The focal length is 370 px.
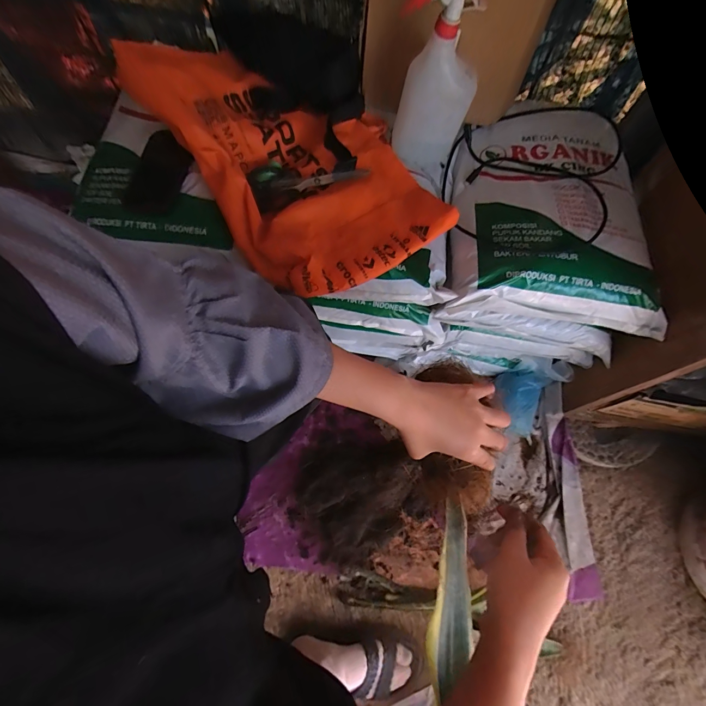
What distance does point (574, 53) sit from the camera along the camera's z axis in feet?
2.029

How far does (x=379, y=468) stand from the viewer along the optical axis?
0.703m

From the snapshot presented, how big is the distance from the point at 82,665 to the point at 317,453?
0.616m

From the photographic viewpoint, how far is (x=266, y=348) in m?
0.306

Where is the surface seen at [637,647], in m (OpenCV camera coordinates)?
(0.523, 0.541, 0.673)

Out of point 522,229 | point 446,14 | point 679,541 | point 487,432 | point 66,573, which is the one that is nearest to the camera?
point 66,573

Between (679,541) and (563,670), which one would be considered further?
(679,541)

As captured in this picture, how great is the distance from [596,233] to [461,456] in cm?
41.4

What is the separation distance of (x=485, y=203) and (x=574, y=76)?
31.0 cm

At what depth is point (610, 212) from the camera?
0.576 metres

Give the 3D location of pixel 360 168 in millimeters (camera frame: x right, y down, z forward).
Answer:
(12, -291, 578)

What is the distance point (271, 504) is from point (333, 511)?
0.127 m

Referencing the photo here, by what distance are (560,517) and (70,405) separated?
0.861m

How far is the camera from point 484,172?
0.621 meters

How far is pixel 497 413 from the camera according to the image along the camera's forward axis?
36.7 centimetres

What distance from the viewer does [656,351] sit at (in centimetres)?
56.7

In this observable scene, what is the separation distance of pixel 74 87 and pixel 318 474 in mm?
1052

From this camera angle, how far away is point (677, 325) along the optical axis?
1.770ft

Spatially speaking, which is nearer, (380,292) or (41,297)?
(41,297)

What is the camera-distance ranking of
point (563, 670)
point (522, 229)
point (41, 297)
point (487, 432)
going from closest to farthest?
point (41, 297), point (487, 432), point (522, 229), point (563, 670)

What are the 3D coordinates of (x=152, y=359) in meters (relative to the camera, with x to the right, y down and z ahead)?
(-0.145, 0.005, 0.265)

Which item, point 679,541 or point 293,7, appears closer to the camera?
point 293,7

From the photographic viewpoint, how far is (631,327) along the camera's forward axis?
570 millimetres
